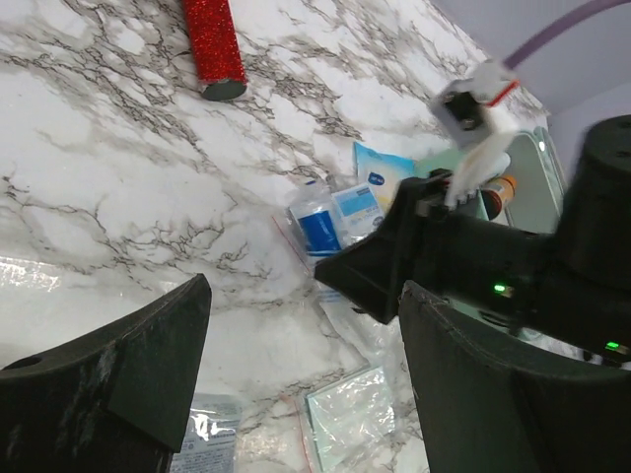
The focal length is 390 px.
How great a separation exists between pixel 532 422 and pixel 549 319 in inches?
6.95

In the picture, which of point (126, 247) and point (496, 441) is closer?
point (496, 441)

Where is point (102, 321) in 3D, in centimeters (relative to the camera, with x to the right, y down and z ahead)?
(-14.5, 5.4, 25.8)

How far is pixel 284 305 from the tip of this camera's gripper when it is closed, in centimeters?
20.2

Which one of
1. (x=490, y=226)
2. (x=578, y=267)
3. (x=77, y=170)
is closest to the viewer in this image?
(x=578, y=267)

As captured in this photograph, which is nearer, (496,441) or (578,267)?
(496,441)

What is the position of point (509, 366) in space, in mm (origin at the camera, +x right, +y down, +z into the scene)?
(34, 22, 69)

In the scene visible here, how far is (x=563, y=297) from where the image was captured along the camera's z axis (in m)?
0.20

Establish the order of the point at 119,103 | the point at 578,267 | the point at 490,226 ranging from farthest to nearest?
the point at 119,103, the point at 490,226, the point at 578,267

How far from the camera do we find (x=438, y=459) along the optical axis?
0.10 metres

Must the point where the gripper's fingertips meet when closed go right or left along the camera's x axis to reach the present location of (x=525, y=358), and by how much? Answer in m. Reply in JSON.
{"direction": "right", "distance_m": 0.047}

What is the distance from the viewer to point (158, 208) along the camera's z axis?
0.29m

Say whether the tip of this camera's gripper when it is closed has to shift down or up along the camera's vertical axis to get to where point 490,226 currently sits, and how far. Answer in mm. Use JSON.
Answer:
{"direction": "up", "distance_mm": 28}

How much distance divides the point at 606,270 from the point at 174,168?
0.954ft

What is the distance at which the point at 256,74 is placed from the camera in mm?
380

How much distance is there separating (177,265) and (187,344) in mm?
178

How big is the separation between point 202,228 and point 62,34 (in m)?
0.17

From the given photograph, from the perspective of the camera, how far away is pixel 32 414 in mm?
60

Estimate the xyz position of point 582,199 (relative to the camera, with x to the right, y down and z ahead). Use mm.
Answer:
(116, -18, 168)

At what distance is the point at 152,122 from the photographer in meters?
0.30

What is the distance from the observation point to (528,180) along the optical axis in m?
0.59

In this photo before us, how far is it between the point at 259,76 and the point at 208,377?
0.927ft

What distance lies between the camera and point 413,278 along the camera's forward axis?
24.7 cm

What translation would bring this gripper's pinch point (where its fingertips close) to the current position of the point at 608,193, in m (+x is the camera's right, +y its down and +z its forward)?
(0.125, -0.038, 0.007)

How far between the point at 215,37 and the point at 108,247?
19.3cm

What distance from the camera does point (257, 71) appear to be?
38.1 cm

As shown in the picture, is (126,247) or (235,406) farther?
(235,406)
